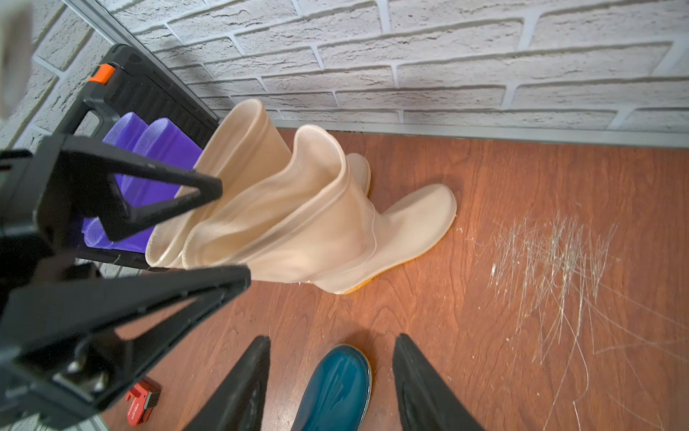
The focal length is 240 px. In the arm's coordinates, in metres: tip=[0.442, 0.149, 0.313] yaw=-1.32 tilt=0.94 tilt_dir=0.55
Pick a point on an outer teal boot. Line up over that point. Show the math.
Outer teal boot: at (333, 404)
Going straight down, the gripper lands at: (411, 334)
Gap right in the image ≈ -0.106 m
Gap up in the image ≈ -0.079 m
Image right, in the arm's axes = (cos(yaw), sin(yaw)) = (cos(-1.32), sin(-1.32)) = (0.248, -0.969)
Image up, in the arm's axes = (-sin(yaw), cos(yaw)) = (0.969, 0.248)
Move = gap right * image right + gap up * image up = -0.106 * (0.248, -0.969) + (-0.079) * (0.969, 0.248) = (-0.103, 0.083) m
Target = tip + move = (0.442, 0.149) + (-0.103, 0.083) = (0.339, 0.232) m
Distance to move = sqrt((-0.103)^2 + 0.083^2) = 0.132 m
Lined up before the move (within 0.02 m)? 0.132 >= 0.02, so no
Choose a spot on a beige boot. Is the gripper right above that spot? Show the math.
Beige boot: at (302, 226)
Going straight down, the gripper lands at: (411, 334)
Gap right in the image ≈ -0.050 m
Gap up in the image ≈ 0.076 m
Image right, in the arm's axes = (cos(yaw), sin(yaw)) = (cos(-1.32), sin(-1.32)) = (0.248, -0.969)
Image up, in the arm's axes = (-sin(yaw), cos(yaw)) = (0.969, 0.248)
Move = gap right * image right + gap up * image up = -0.050 * (0.248, -0.969) + 0.076 * (0.969, 0.248) = (0.061, 0.067) m
Target = tip + move = (0.442, 0.149) + (0.061, 0.067) = (0.503, 0.216) m
Distance to move = sqrt(0.061^2 + 0.067^2) = 0.091 m
Lined up (within 0.02 m)? 0.091 >= 0.02, so no
